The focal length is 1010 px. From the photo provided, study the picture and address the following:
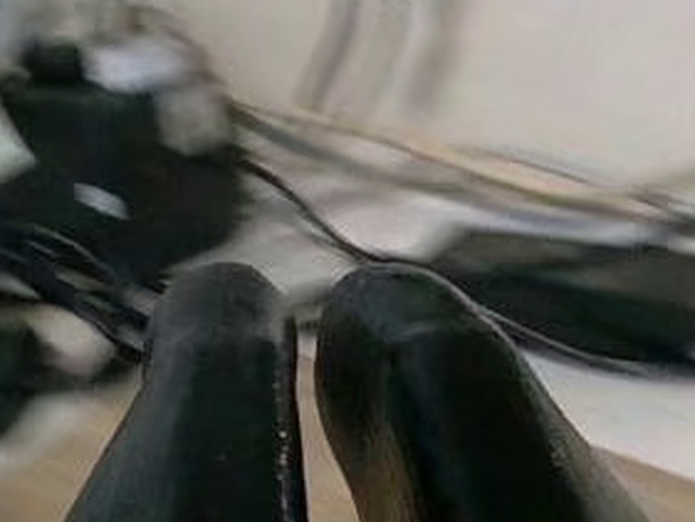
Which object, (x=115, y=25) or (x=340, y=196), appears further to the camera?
(x=115, y=25)

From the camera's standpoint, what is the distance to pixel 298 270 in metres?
0.522

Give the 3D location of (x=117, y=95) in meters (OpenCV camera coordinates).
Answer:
(-0.126, -0.090, 0.526)

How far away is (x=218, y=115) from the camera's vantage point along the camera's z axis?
22.20 inches

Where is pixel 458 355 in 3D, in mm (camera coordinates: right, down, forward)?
(8, 7, 79)

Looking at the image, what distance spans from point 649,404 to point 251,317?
342 mm

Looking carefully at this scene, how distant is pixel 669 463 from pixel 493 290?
11.5cm

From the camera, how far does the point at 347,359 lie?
0.090 metres

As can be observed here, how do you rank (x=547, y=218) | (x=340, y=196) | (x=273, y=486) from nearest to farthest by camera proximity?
(x=273, y=486) < (x=547, y=218) < (x=340, y=196)

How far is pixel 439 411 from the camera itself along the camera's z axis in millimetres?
73

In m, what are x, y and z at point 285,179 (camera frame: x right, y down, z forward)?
(-0.038, -0.048, 0.580)

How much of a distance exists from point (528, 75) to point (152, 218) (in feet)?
0.691

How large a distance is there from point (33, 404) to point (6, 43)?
31.5cm

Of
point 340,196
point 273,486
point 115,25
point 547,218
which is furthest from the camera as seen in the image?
point 115,25

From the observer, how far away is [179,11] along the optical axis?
2.036 ft

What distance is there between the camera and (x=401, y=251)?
509 mm

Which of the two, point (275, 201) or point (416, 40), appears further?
point (275, 201)

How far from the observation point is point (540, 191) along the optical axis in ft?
1.538

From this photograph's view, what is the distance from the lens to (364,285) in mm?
96

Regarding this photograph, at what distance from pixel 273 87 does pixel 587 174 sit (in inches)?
8.02

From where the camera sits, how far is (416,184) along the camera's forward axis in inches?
20.91

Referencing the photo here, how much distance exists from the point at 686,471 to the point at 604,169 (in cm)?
15.9
